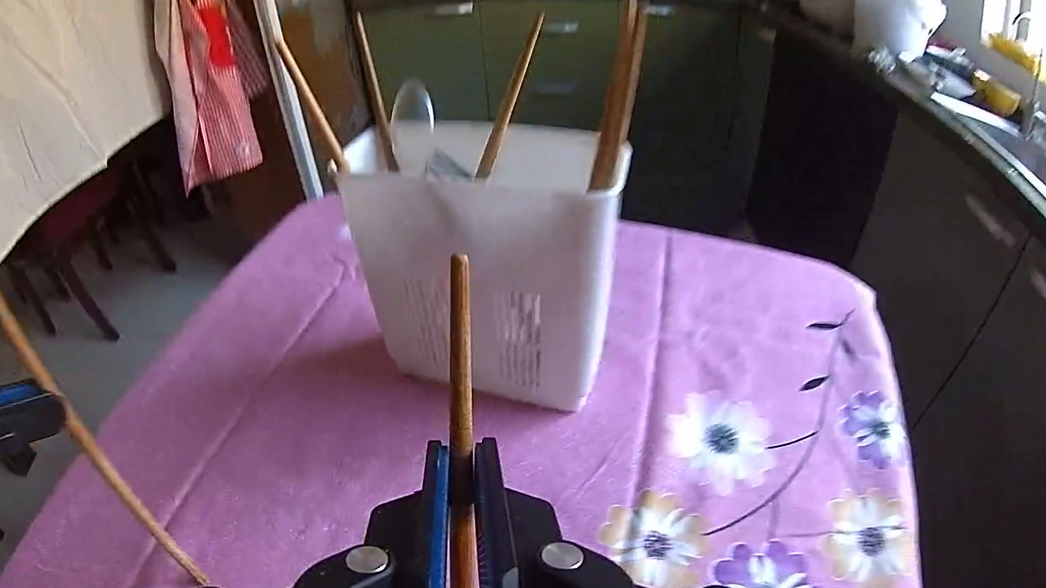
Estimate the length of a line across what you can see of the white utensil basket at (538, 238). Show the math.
True span ≈ 13.5 cm
Edge pixels: (353, 238), (611, 276)
Span in the image = √((611 - 353)² + (276 - 238)²) = 261 px
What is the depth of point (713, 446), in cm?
28.1
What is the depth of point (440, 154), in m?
0.27
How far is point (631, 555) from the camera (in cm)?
24.3
